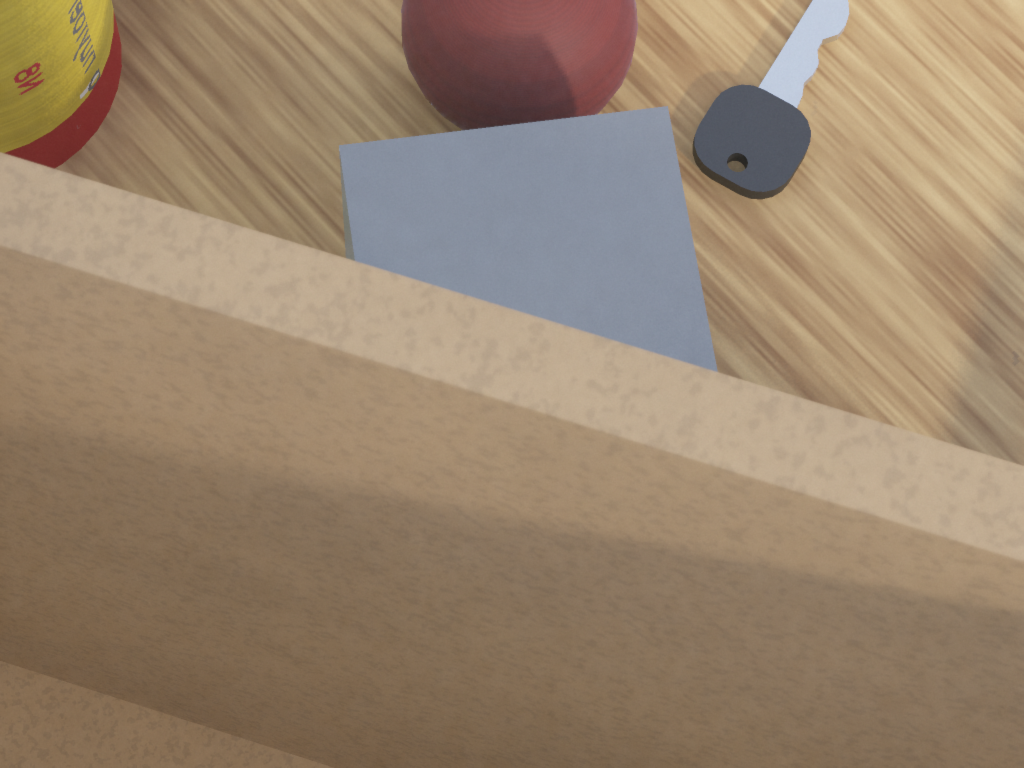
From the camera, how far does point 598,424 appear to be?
22.6cm

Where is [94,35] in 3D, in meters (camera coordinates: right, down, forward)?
(-0.076, -0.063, 0.449)

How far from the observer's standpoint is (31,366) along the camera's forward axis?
10.32 inches

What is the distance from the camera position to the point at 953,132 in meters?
0.481

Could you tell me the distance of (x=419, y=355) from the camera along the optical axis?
0.745ft

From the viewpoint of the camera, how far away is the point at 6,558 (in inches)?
13.99

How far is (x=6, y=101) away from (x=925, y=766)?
0.218m

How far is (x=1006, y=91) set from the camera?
484 millimetres

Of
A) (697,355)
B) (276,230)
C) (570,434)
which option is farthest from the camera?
(276,230)

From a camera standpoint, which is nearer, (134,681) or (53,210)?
(53,210)

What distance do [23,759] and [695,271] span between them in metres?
0.144

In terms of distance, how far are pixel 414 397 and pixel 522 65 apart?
0.216 m

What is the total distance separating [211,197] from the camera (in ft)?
1.542

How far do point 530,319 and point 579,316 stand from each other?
0.177 metres

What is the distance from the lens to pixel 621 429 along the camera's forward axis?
22.5 centimetres

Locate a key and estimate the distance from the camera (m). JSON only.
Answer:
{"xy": [768, 113], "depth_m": 0.477}

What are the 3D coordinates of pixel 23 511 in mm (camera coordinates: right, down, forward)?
(-64, 17, 325)

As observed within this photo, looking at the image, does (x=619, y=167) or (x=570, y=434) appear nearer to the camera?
(x=570, y=434)
